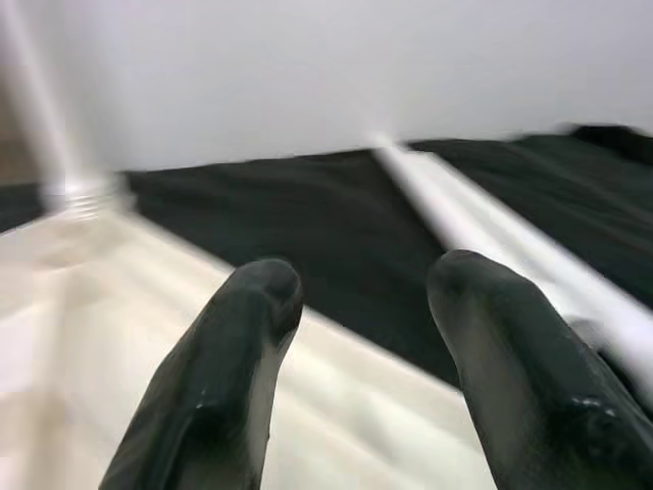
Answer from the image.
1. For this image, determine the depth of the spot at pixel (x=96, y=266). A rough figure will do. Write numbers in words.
thirty-six centimetres
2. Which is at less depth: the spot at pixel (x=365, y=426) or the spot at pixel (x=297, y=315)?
the spot at pixel (x=297, y=315)
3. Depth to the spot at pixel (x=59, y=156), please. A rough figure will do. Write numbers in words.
forty-one centimetres
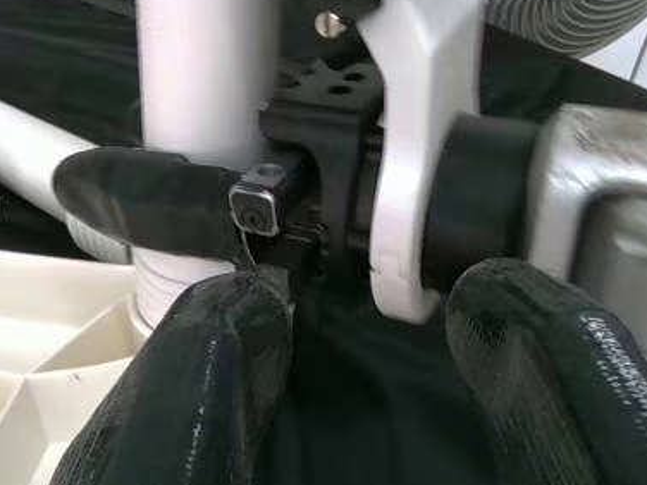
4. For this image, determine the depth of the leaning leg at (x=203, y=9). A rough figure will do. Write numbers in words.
sixteen centimetres
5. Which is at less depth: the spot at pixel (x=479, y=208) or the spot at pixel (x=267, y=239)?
the spot at pixel (x=479, y=208)
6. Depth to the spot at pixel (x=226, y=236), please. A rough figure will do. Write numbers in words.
seventeen centimetres
